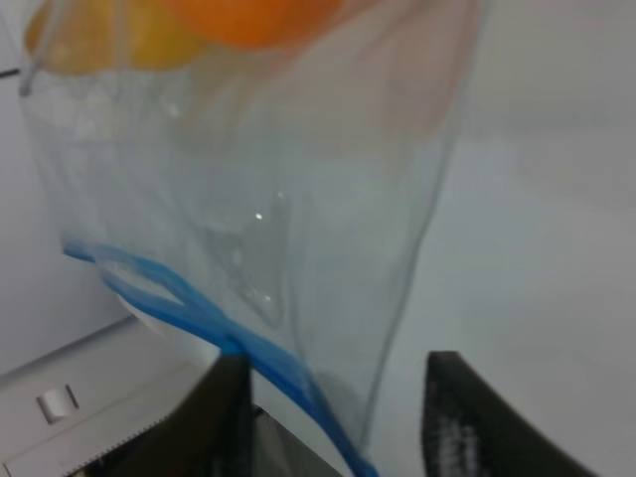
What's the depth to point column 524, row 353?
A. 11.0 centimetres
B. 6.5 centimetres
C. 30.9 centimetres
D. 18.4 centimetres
D
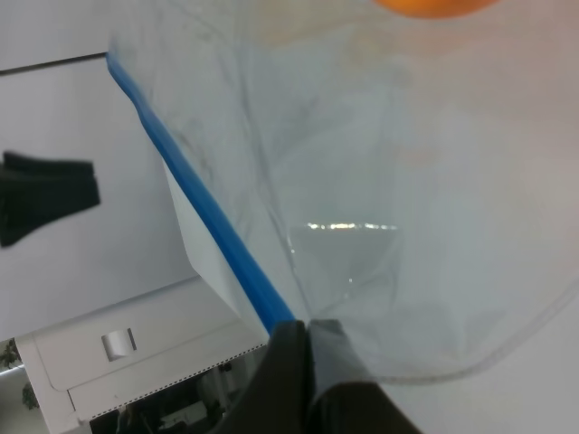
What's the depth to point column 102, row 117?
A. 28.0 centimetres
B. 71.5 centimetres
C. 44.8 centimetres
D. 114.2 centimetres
B
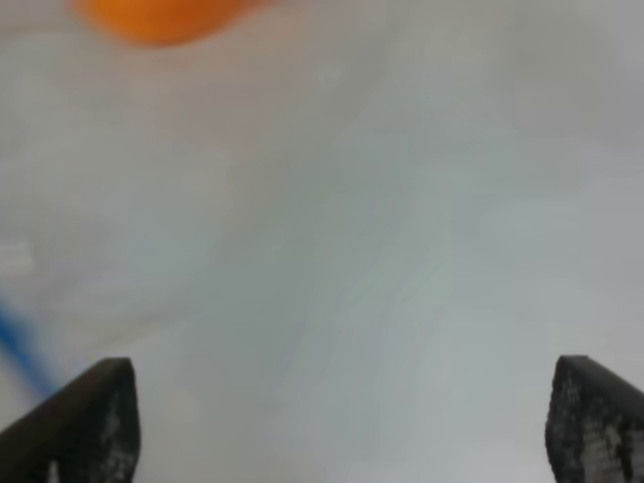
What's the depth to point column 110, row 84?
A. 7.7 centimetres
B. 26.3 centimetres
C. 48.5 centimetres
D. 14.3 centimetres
B
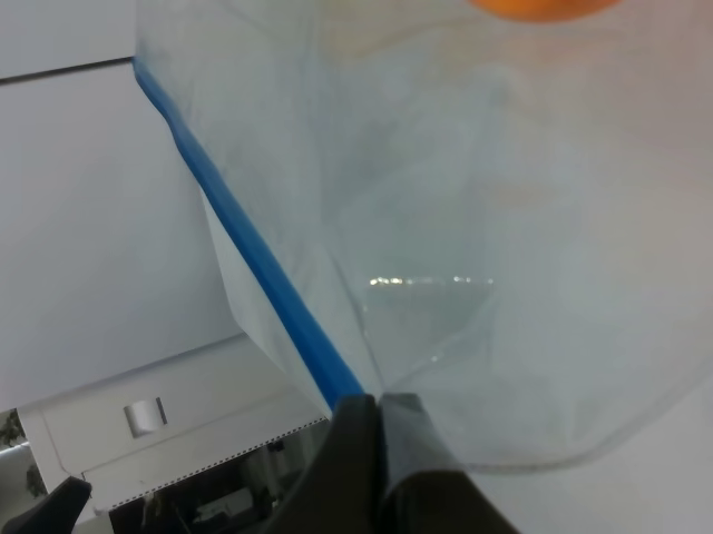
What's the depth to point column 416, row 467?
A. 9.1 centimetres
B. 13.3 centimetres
A
